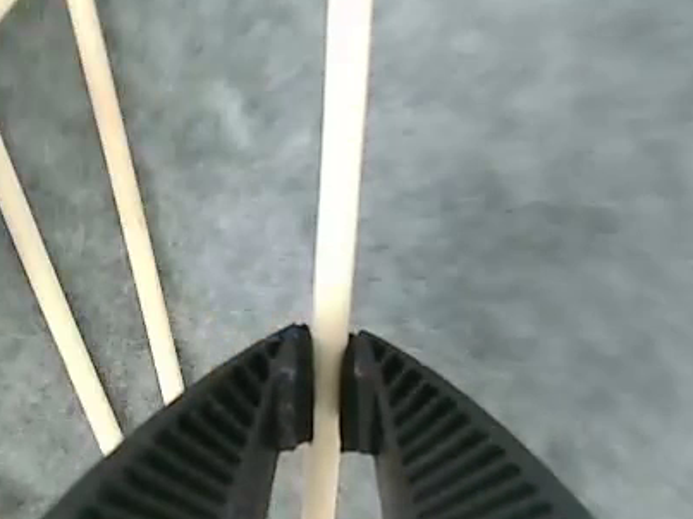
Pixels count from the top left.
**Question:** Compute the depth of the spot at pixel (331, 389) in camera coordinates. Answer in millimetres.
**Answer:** ~137 mm.

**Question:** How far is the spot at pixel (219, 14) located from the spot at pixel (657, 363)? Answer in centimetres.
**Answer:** ~16.7 cm.

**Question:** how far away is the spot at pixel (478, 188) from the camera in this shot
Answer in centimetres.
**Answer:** ~22.1 cm.

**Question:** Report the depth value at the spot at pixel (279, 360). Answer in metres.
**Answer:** ~0.124 m.

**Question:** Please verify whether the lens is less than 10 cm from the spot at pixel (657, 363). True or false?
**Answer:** False.

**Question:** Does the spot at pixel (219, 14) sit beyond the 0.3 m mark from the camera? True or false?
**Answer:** False.

